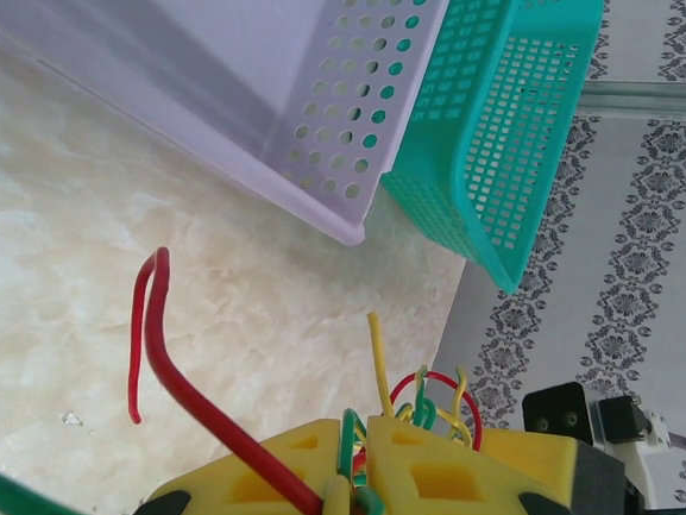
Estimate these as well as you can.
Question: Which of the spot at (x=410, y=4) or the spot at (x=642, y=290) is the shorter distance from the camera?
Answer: The spot at (x=410, y=4).

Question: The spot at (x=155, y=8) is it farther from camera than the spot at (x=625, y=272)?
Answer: No.

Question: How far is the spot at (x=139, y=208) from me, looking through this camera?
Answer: About 22.5 centimeters.

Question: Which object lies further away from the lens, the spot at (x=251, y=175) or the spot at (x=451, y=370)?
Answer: The spot at (x=451, y=370).

